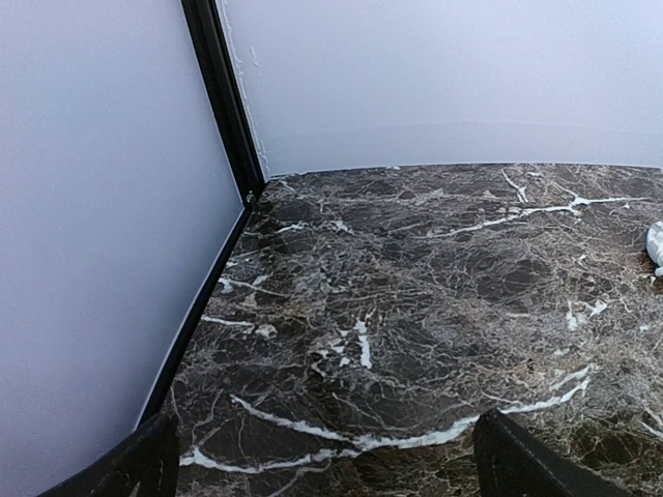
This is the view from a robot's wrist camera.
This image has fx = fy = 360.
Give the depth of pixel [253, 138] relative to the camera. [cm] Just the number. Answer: 45.1
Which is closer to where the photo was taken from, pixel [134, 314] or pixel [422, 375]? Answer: pixel [422, 375]
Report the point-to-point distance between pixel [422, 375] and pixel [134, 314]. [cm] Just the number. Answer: 22.5
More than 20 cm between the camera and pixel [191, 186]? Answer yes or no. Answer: yes
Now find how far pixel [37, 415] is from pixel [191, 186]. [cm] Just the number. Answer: 26.8
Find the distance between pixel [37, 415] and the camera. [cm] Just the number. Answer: 15.4
